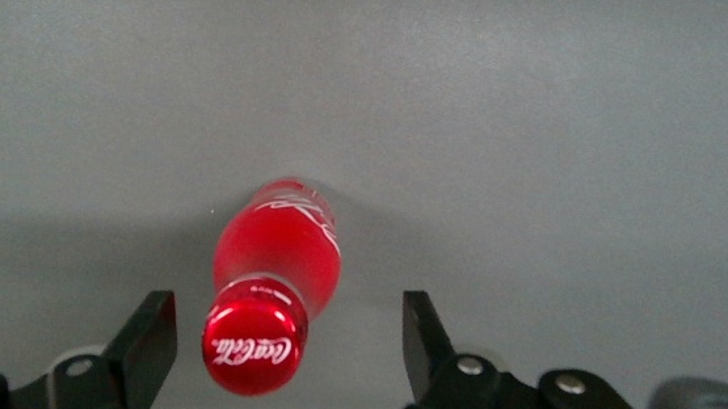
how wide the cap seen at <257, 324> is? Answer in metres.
0.027 m
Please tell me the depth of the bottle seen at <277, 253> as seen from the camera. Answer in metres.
0.164 m
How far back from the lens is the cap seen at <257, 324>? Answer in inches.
5.4 in
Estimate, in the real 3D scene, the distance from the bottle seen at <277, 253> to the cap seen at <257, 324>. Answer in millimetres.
31 mm
